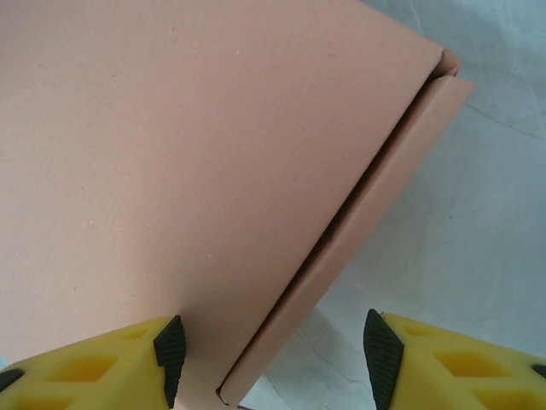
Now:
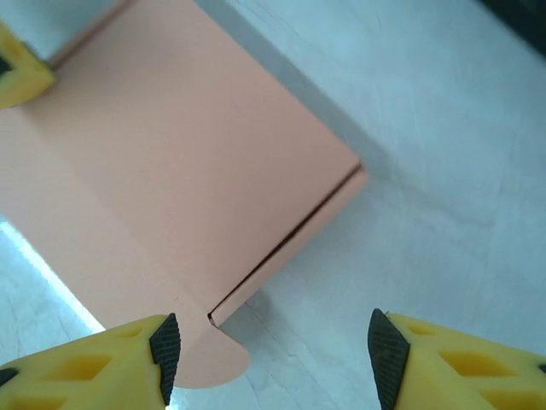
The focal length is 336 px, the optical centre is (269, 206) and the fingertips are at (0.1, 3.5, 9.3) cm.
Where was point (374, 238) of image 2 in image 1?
[480, 193]
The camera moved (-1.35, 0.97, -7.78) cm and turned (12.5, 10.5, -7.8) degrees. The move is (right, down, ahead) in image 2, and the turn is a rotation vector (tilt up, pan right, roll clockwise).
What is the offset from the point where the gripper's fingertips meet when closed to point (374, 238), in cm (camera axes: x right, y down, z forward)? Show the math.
Same point in image 1: (480, 193)
Lens distortion: small
Corrected for the turn = (480, 193) rotated by (-12.5, -10.5, 7.8) degrees = (401, 288)
Parallax in y = 288 − 238 = 50 px
Pixels from centre = 288 − 206 = 82 px
Depth = (focal length × move down − pixels from centre × move ahead) ÷ parallax = (336 × 0.97 − 82 × (-7.78)) ÷ 50 = (325.92 − (-637.96)) ÷ 50 = 963.88 ÷ 50 = 19.3 cm
Right of the camera = (x − centre x) × depth ÷ focal length = (374 − 269) × 19.3 ÷ 336 = 6.0 cm
Down from the camera = (y − centre y) × depth ÷ focal length = (238 − 206) × 19.3 ÷ 336 = 1.8 cm
From the fingertips = (right, down, depth) − fingertips = (6.0, 1.8, 19.3) − (0.1, 3.5, 9.3) = (5.9, -1.7, 10.0) cm
Between the fingers? no
